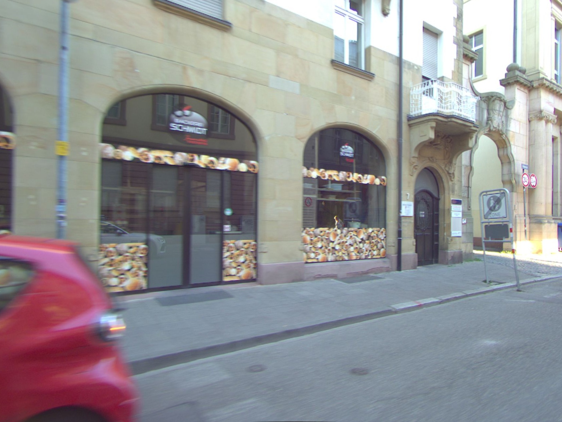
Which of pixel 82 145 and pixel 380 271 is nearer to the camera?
pixel 82 145

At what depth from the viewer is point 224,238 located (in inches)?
280

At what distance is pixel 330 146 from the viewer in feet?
38.7

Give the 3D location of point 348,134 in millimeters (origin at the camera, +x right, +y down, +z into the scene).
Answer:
(2003, -2163, 10160)

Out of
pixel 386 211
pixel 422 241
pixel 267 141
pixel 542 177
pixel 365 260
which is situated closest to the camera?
pixel 267 141

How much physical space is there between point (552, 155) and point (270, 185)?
16980mm

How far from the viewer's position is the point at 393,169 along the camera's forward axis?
31.4ft

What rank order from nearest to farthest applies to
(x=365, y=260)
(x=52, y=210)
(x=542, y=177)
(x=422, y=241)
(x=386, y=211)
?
(x=52, y=210) < (x=365, y=260) < (x=386, y=211) < (x=422, y=241) < (x=542, y=177)

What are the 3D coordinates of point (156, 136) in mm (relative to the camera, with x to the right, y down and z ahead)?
(-3840, -2204, 10921)

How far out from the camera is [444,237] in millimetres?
10982

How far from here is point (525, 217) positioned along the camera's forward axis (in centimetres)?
1478

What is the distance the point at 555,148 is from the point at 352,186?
42.3 ft

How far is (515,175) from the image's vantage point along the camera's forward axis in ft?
47.6

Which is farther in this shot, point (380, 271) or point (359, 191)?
point (359, 191)

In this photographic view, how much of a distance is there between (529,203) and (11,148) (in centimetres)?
1767

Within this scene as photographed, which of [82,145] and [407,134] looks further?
[407,134]

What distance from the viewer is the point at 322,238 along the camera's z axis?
848cm

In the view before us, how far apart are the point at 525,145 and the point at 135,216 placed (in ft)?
59.9

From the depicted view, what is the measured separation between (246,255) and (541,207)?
47.4ft

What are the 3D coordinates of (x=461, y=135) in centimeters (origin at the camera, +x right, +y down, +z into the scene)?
(567, -227, 1065)

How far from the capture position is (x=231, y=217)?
635 inches

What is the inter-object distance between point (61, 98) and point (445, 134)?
1027 cm

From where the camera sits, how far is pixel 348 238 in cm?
896
